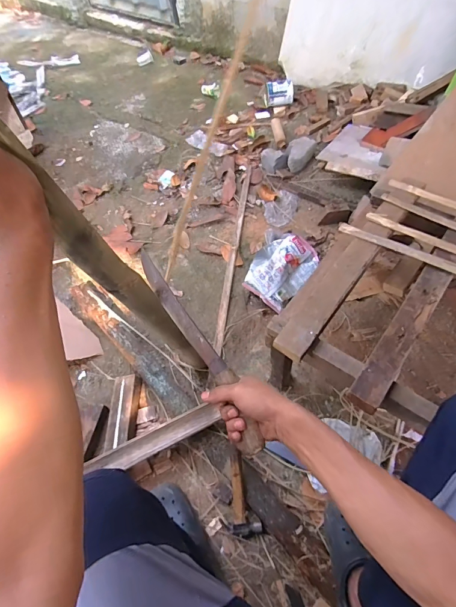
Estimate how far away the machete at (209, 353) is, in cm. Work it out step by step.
Opposite edges: (143, 250), (254, 453)
Physical size ≈ 35.2 cm
Size in pixels = √((254 - 143)² + (453 - 250)²) = 231 px
Focal length ≈ 340 px
Depth = focal length × physical size / size in pixels = 340 × 35.2 / 231 = 51.8 cm
